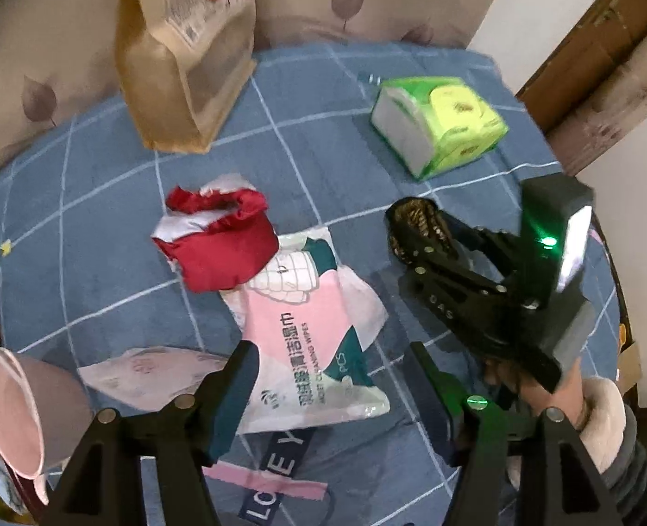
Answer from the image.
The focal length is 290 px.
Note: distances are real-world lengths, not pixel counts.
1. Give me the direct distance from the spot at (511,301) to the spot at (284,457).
0.192 m
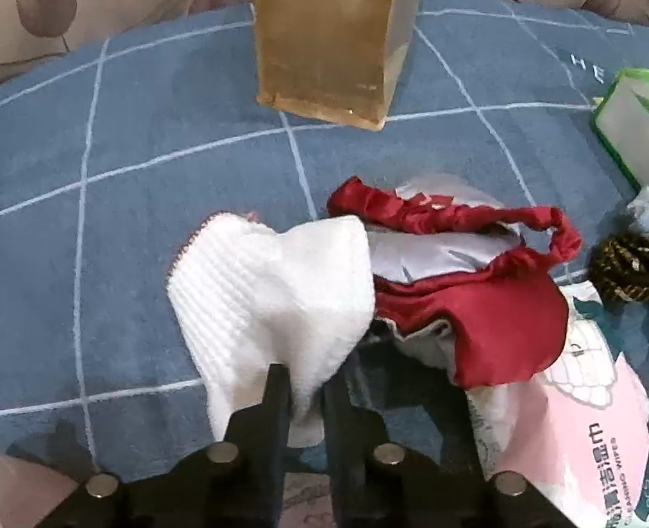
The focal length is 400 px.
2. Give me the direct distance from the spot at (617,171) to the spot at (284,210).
0.242 m
